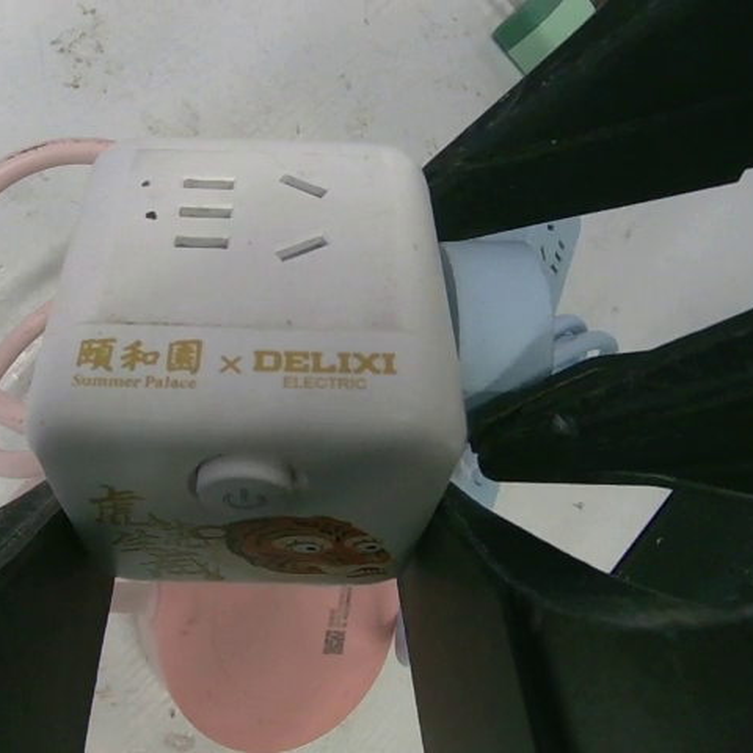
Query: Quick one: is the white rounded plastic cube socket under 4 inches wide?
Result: Yes
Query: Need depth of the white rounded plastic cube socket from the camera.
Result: 3.3 inches
